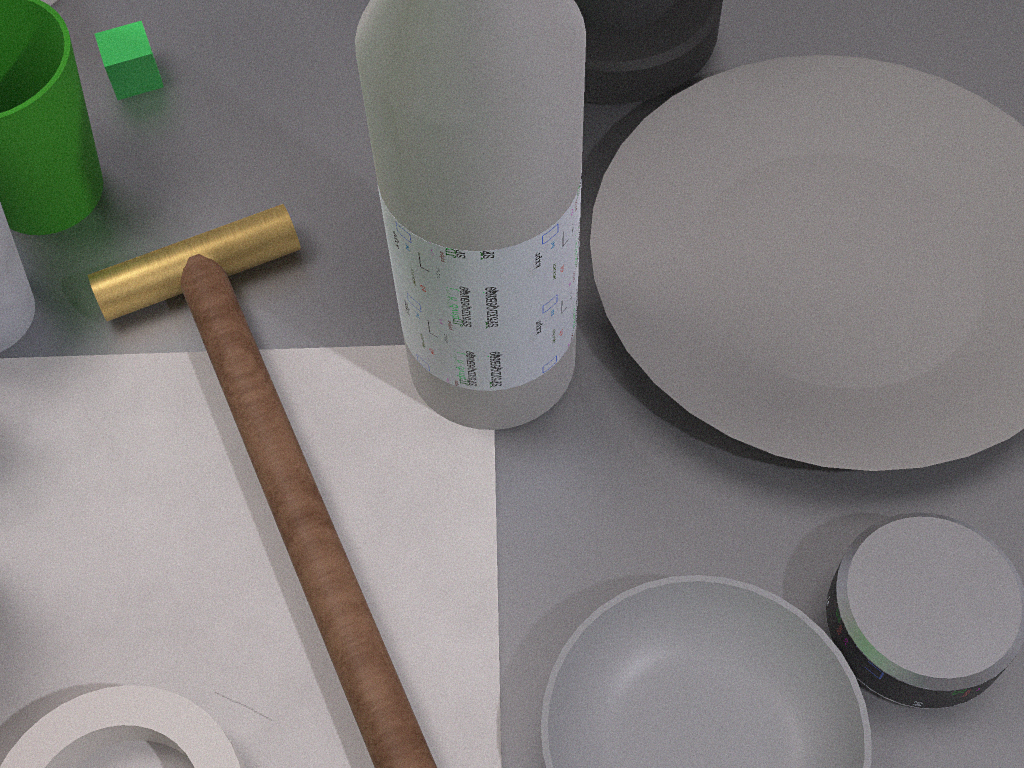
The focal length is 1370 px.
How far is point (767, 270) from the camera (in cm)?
74.1
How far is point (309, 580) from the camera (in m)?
0.635
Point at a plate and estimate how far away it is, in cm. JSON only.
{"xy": [824, 260], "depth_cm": 74.4}
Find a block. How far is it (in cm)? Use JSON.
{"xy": [129, 60], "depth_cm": 79.7}
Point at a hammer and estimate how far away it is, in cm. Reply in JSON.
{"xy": [277, 459], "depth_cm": 66.4}
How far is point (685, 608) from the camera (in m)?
0.631
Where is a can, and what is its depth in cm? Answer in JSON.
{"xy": [926, 610], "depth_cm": 60.9}
